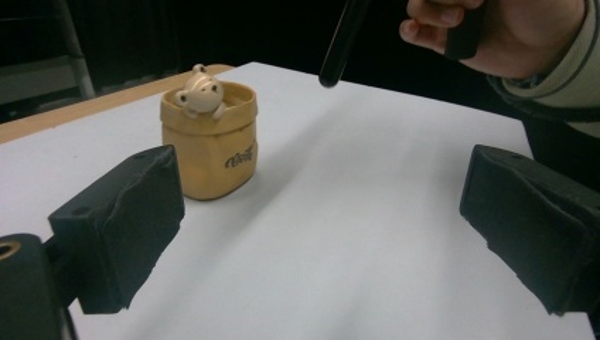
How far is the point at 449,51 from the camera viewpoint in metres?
0.247

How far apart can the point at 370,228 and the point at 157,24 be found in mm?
2440

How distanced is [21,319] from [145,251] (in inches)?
1.14

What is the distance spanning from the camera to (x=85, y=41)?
66.95 inches

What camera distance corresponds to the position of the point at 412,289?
0.201 meters

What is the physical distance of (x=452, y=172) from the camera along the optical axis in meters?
0.335

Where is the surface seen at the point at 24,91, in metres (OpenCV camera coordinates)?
(-1.276, -0.366, 1.414)

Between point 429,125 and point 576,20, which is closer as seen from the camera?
point 576,20

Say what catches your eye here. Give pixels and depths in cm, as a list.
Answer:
- pot [210, 145]: 23.4 cm

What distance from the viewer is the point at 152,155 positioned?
7.9cm

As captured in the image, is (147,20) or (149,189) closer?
(149,189)

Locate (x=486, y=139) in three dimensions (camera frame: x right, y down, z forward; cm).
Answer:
(25.3, -4.2, 41.4)

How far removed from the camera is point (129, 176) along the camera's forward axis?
0.227ft

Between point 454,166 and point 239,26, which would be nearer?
point 454,166

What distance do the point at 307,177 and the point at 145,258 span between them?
9.35 inches

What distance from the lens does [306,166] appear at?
0.320 meters

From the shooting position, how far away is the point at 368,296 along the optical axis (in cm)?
19.4

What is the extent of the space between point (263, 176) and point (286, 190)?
3.1 centimetres
